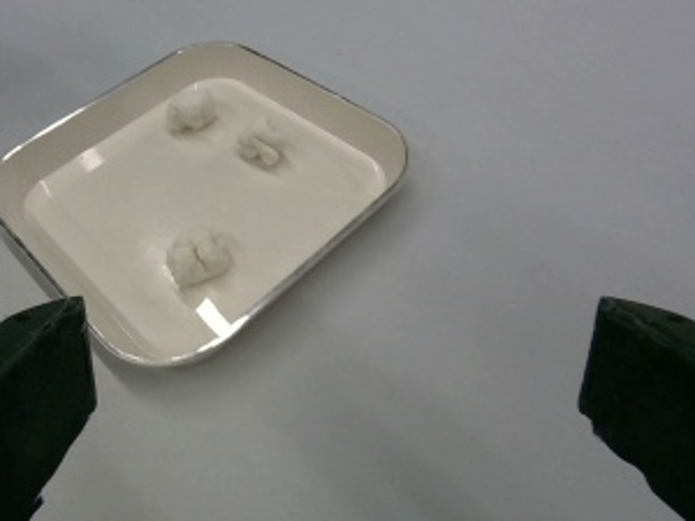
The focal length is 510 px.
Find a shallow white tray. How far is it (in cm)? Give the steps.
Pixel: (110, 184)
Edge pixels: (64, 292), (311, 81)
Span in pixels = sqrt((311 - 64)**2 + (292 - 81)**2) = 325 px
Real span ~ 14.9 cm
Distance from the camera = focal length * real span / span in pixels = 510 * 14.9 / 325 = 23.4 cm
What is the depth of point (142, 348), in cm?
18.9
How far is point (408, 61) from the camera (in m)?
0.277
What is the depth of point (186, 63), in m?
0.272
